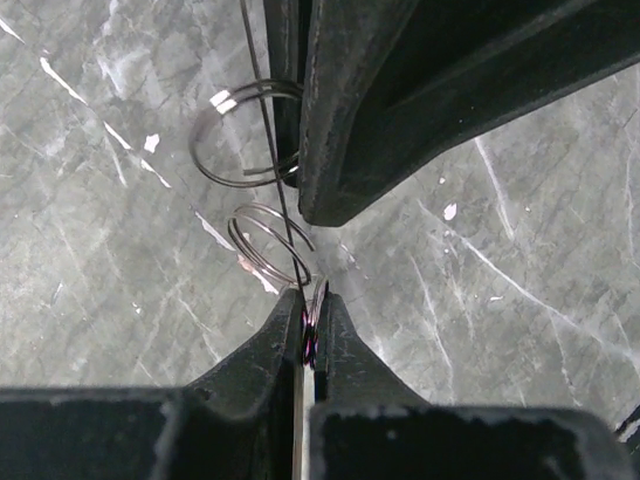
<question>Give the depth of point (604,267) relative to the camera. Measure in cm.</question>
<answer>Depth: 24.0cm.</answer>
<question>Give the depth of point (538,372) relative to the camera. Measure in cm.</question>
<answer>Depth: 23.8cm.</answer>
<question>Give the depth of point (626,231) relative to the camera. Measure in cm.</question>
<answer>Depth: 24.1cm.</answer>
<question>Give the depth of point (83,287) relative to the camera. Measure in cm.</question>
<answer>Depth: 23.2cm.</answer>
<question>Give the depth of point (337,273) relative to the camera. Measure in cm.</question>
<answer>Depth: 23.6cm.</answer>
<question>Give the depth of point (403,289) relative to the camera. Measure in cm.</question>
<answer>Depth: 23.7cm.</answer>
